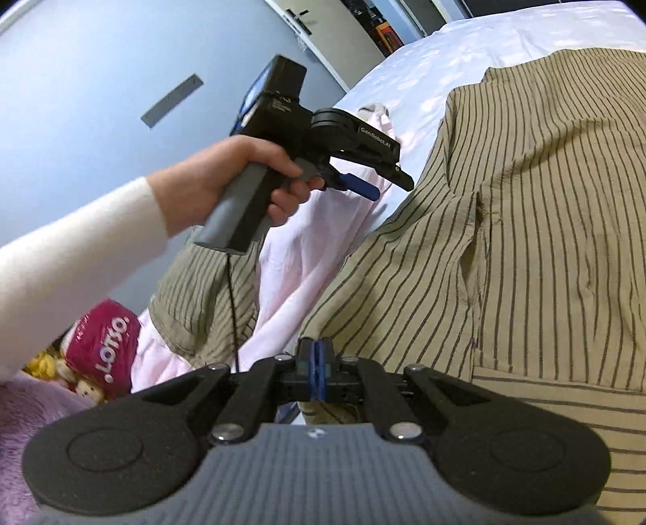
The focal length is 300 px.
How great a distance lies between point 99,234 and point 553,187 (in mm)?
365

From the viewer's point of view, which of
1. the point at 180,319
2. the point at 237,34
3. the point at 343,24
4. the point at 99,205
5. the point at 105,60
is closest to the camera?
the point at 99,205

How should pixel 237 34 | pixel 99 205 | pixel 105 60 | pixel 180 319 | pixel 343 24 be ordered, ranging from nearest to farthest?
1. pixel 99 205
2. pixel 180 319
3. pixel 105 60
4. pixel 237 34
5. pixel 343 24

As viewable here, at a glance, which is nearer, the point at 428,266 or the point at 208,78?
the point at 428,266

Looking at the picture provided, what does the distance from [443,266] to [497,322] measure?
6.8 centimetres

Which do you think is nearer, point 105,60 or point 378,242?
point 378,242

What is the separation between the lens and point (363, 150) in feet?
0.81

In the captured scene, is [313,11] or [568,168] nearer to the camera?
[568,168]

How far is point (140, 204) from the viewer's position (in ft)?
0.65

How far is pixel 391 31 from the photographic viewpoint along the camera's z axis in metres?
2.60

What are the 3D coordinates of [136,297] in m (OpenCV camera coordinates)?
(-0.971, 0.139, 1.369)

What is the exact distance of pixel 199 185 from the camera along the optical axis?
0.721ft

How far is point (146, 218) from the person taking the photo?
0.20m

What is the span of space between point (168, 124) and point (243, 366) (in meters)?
1.53

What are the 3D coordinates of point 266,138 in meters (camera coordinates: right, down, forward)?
(-0.048, -0.115, 0.241)

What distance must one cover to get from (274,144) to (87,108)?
5.331 feet

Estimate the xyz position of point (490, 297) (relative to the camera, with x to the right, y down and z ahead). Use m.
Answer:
(0.117, 0.019, 0.187)

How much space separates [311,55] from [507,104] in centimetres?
186.8

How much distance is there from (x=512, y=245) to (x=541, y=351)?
0.285ft

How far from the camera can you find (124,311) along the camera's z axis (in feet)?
3.90

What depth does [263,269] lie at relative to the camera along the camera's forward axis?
384 mm

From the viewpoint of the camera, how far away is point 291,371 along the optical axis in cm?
9.7

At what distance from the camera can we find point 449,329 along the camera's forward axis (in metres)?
0.20
